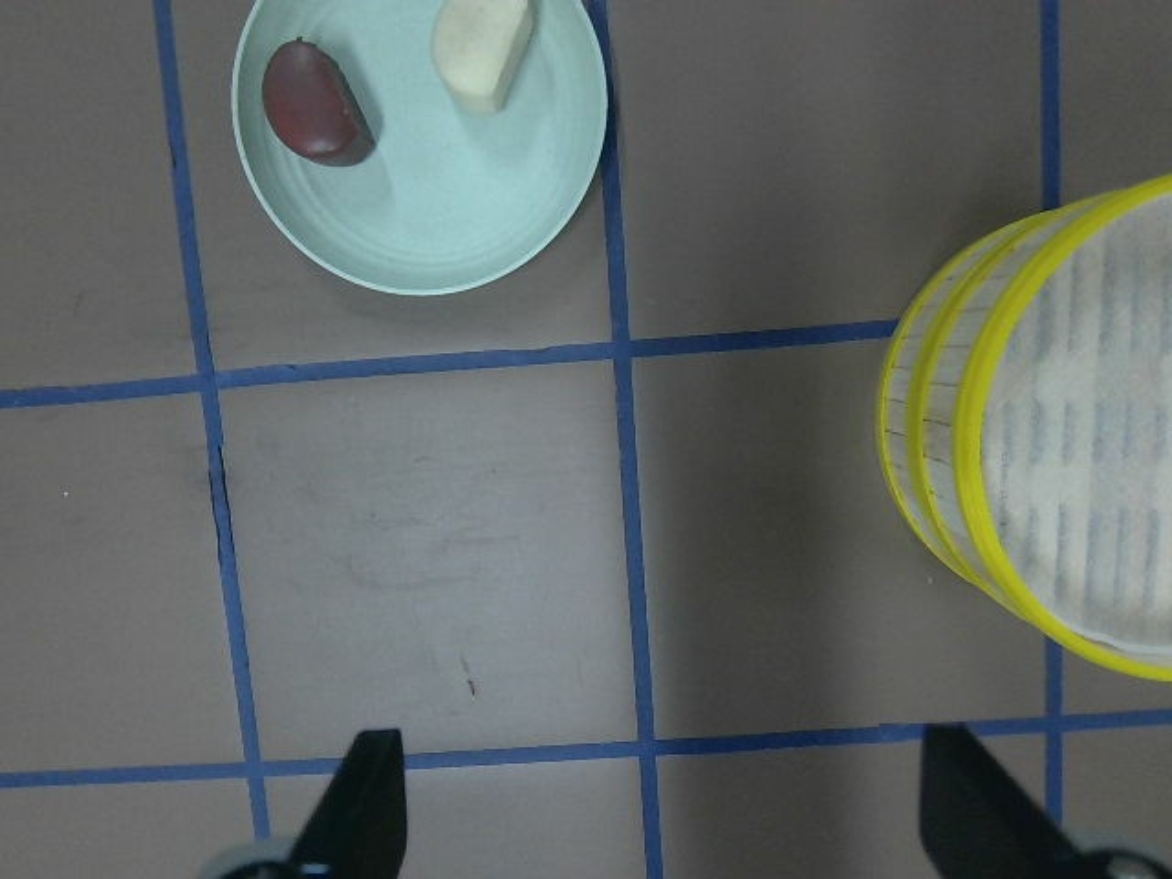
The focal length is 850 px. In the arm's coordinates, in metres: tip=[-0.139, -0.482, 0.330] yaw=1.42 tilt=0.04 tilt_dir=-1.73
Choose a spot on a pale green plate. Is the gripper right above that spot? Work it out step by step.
Pale green plate: pixel (458, 196)
Spot straight below the gripper: (635, 480)
Gap right in the image ≈ -0.098 m
Gap up in the image ≈ 0.163 m
Image right, in the arm's axes = (cos(yaw), sin(yaw)) = (cos(1.42), sin(1.42)) = (0.150, 0.989)
Image up, in the arm's axes = (-sin(yaw), cos(yaw)) = (-0.989, 0.150)
Move = gap right * image right + gap up * image up = -0.098 * (0.150, 0.989) + 0.163 * (-0.989, 0.150) = (-0.176, -0.072) m
New position = tip + move = (-0.139, -0.482) + (-0.176, -0.072) = (-0.315, -0.554) m
Distance to move = sqrt((-0.176)^2 + (-0.072)^2) = 0.190 m
Lined up (within 0.02 m)? 0.190 >= 0.02, so no
